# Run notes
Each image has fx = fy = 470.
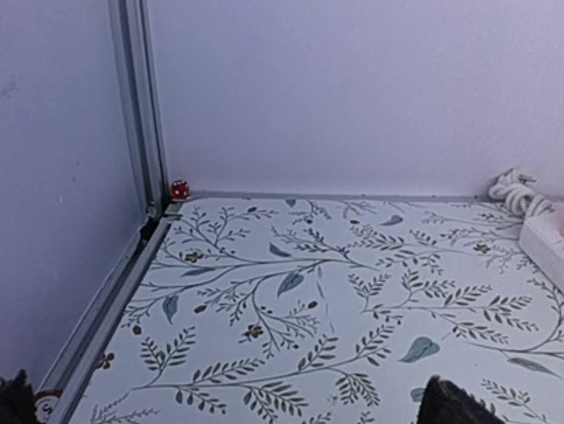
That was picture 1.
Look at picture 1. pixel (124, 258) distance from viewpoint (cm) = 46
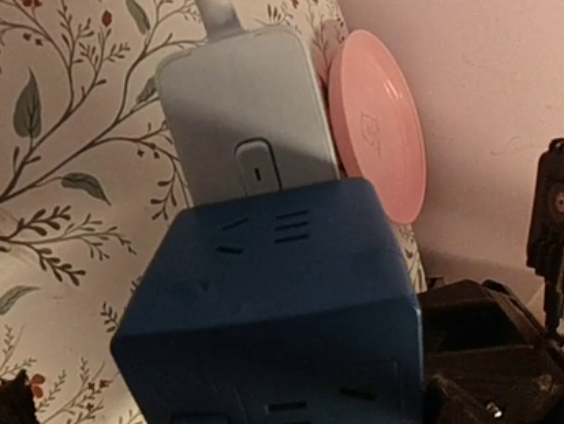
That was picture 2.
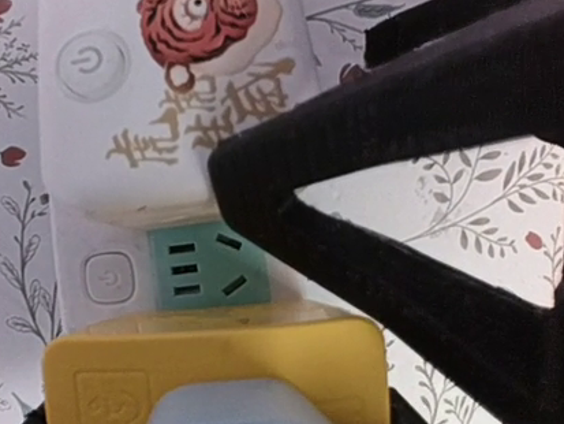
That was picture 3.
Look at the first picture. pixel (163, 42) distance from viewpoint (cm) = 46
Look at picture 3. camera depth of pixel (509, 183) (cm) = 18
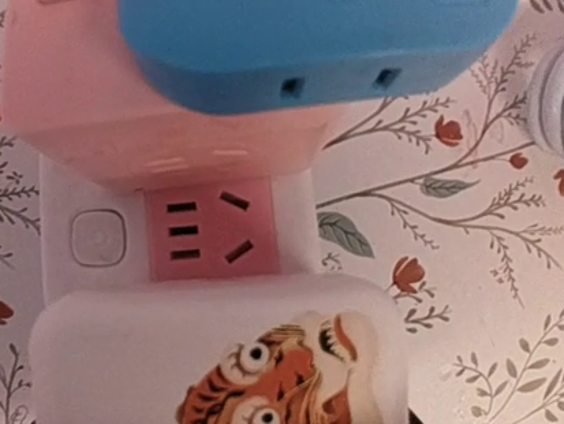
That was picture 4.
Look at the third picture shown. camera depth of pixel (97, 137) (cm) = 8
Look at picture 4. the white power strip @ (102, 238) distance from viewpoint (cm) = 12
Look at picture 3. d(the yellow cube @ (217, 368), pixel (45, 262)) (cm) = 13
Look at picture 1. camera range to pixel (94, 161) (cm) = 41
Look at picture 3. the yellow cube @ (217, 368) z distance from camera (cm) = 7
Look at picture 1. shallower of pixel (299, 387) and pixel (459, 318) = pixel (299, 387)
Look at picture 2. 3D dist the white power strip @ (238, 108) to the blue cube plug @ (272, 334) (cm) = 7
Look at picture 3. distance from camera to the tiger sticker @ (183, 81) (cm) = 8
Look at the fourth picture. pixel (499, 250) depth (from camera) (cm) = 16
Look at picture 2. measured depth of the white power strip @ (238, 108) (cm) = 12
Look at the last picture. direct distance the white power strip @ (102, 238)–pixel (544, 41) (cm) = 19
